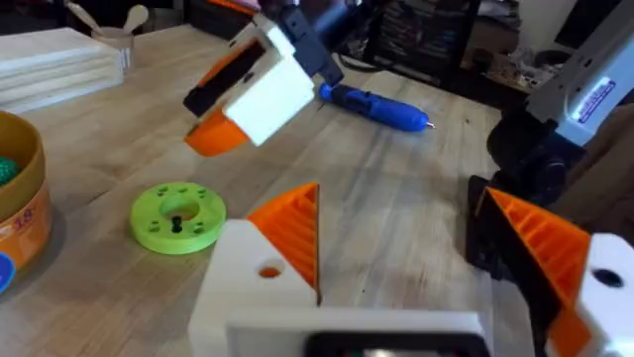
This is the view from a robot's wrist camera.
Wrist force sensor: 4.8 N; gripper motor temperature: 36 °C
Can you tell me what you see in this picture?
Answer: Orange and white gripper parts and another robot arm are over a light wooden table holding a green disc, a blue tool and a container at the left edge.
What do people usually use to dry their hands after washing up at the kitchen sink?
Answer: A towel
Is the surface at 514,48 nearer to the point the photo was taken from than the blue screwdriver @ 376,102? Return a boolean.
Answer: False
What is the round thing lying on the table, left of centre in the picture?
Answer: A lime green disc with holes
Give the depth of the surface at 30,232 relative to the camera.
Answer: About 274 mm.
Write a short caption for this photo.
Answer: Robot grippers at work over a wooden tabletop.
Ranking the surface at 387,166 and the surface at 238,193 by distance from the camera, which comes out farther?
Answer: The surface at 387,166.
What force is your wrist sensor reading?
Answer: 4.8 N
